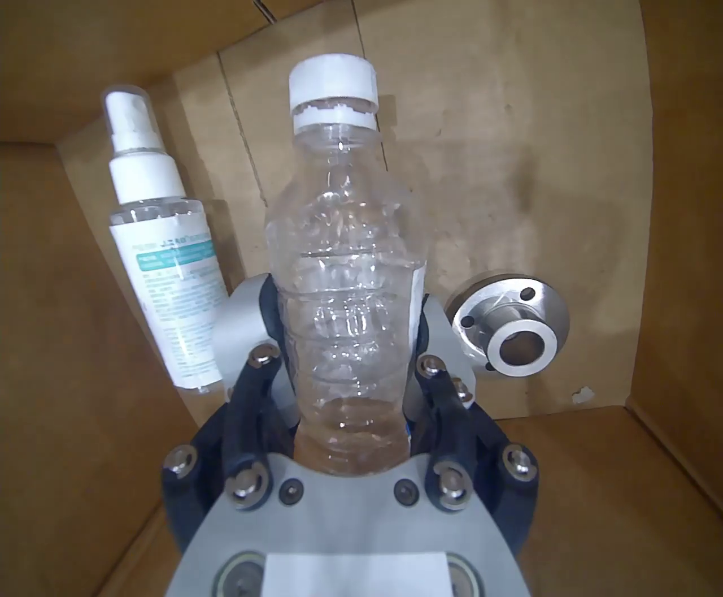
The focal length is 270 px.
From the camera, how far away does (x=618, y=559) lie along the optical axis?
8.5 cm

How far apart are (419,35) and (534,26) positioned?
0.146ft

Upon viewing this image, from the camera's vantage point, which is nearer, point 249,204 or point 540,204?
point 540,204

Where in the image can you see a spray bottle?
[162,249]

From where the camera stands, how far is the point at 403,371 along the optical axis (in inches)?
3.95

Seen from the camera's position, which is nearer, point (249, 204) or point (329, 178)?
point (329, 178)

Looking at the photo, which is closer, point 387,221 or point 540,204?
point 387,221

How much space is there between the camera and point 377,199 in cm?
8.5

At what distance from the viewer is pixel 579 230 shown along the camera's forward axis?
11.6 centimetres

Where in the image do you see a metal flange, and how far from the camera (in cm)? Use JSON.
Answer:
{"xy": [512, 323], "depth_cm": 12.9}

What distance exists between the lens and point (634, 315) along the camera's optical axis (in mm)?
124

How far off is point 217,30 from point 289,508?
172mm

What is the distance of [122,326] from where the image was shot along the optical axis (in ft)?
0.556

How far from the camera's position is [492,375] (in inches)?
5.87

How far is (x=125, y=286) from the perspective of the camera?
0.565ft

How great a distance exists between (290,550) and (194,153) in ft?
0.545

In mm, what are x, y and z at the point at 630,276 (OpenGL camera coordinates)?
(131, 11, -118)

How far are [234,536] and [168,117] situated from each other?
176mm

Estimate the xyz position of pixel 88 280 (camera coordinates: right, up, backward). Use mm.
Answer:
(-160, 12, -154)
